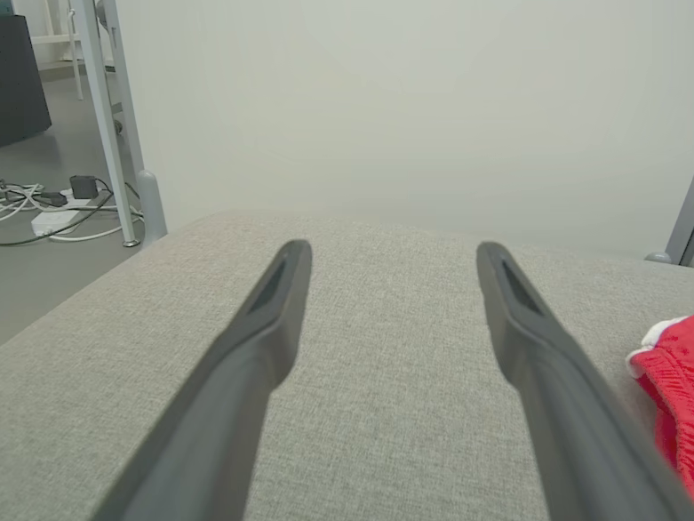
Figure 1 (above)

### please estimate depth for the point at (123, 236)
1308 millimeters

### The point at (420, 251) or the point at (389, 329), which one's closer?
the point at (389, 329)

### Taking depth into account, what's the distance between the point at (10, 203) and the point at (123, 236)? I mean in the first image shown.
387 millimeters

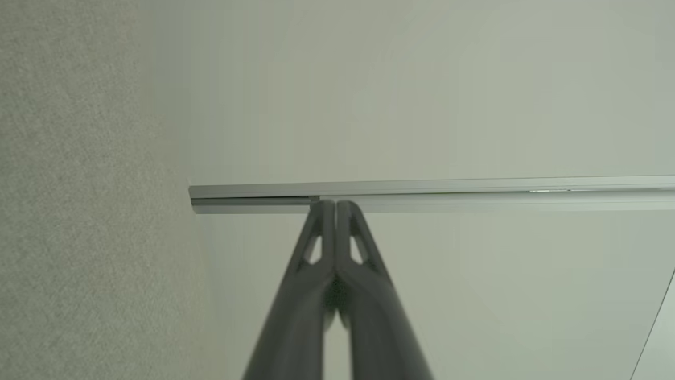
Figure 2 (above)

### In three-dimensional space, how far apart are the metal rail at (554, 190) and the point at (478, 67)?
286 millimeters

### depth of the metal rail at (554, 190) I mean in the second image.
739 millimeters

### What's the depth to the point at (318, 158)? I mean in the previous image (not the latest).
798 millimeters

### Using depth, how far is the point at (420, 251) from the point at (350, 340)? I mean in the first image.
146 millimeters

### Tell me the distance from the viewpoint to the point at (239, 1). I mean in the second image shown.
613 millimeters

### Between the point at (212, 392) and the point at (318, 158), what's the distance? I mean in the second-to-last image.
756 millimeters

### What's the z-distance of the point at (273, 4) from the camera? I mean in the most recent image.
614 millimeters

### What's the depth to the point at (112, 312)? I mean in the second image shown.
265 millimeters

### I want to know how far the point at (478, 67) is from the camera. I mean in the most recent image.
647 millimeters

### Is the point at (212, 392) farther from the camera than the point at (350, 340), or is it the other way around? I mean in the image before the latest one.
the point at (350, 340)

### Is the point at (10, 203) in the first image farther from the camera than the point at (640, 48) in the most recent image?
yes

